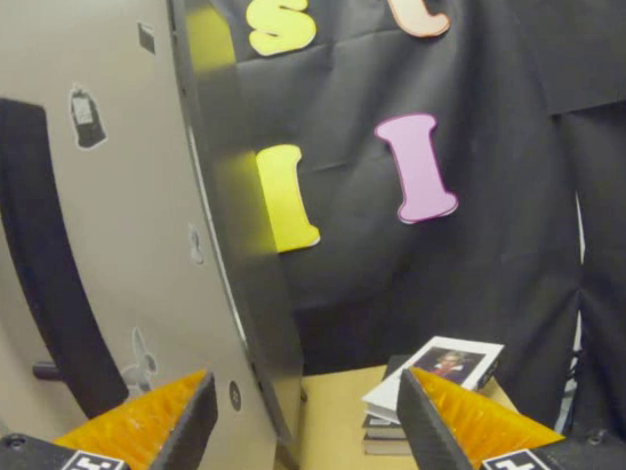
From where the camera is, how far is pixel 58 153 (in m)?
0.158

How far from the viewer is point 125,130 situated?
0.240 metres

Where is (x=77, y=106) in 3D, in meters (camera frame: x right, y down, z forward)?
(-0.145, -0.090, 0.177)

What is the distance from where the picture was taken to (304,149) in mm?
851

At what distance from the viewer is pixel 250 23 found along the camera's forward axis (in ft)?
2.889

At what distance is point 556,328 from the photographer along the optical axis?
0.794 m

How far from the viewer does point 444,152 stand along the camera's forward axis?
0.793 metres

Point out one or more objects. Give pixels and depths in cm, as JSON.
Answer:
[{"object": "black handle", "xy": [42, 249], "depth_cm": 10.4}, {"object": "cabinet door", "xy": [106, 193], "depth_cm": 20.4}]

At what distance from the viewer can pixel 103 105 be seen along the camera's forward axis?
0.210m

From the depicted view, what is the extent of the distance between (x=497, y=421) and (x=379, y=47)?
0.964 m

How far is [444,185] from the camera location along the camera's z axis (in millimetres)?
801

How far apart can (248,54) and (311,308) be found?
2.555 feet

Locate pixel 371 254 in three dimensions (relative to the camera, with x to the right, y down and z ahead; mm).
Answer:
(134, 50, 818)

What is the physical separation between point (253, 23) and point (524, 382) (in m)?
1.389

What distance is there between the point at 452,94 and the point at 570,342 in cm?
82.6

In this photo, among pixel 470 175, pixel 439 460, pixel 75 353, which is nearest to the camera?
pixel 439 460

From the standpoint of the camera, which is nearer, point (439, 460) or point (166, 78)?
point (439, 460)

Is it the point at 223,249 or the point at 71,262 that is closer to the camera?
the point at 71,262
